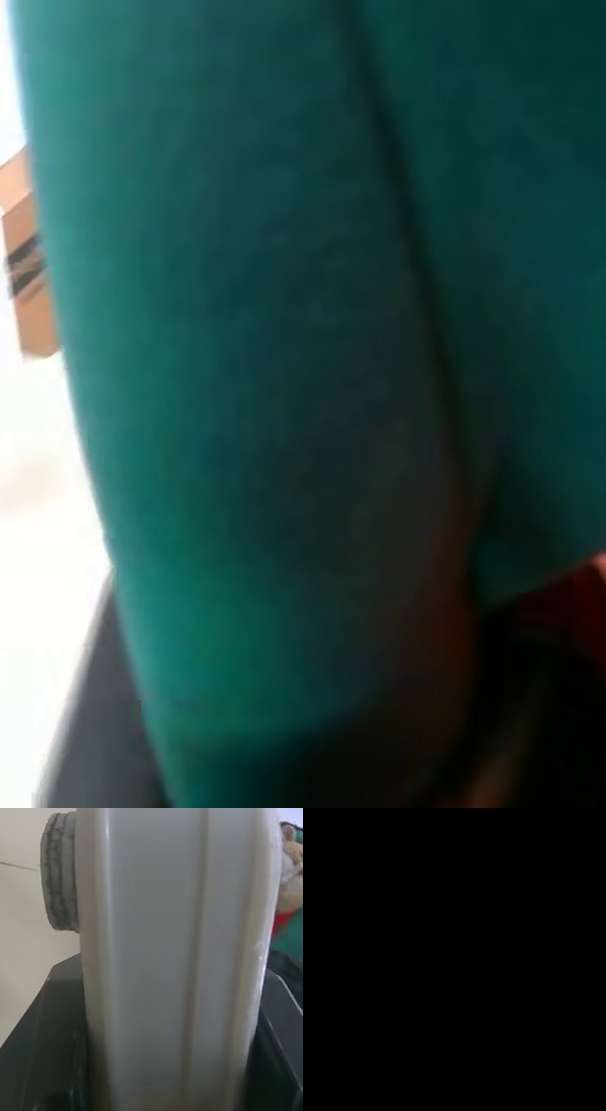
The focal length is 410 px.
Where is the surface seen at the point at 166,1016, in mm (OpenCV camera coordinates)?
(2, 8, 60)

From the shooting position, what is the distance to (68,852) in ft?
0.197

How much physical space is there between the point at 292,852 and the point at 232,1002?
0.367m

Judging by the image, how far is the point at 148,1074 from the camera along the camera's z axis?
63 millimetres

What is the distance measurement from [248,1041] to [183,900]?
0.076 feet

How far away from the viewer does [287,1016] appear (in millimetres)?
67

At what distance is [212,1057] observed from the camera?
0.063 meters

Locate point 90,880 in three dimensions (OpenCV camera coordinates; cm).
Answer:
(-0.8, -1.1, 5.6)

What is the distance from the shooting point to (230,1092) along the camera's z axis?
0.214 ft

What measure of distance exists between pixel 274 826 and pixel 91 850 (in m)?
0.026

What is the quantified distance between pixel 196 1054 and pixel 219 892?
2.4 centimetres

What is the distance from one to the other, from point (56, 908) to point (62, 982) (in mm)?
14

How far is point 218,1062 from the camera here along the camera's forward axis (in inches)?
2.48

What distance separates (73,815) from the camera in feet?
0.201

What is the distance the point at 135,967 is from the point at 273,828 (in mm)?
27

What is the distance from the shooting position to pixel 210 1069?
2.49 inches

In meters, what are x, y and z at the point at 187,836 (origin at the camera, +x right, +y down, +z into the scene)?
(0.005, -0.017, 0.057)

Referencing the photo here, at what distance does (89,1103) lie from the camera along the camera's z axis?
63 millimetres
